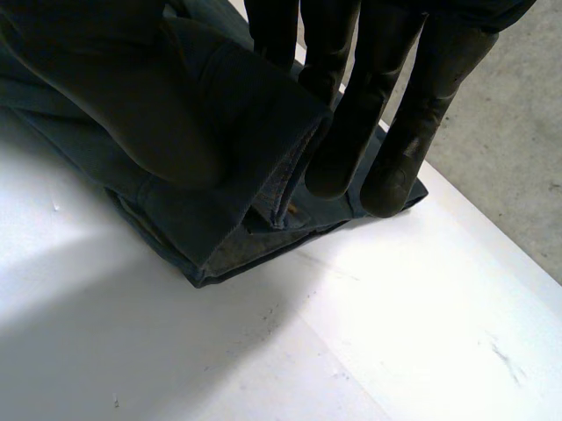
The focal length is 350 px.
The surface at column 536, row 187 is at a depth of 57 centimeters.
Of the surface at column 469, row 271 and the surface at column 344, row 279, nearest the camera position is the surface at column 344, row 279.
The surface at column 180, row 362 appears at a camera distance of 14 centimeters.
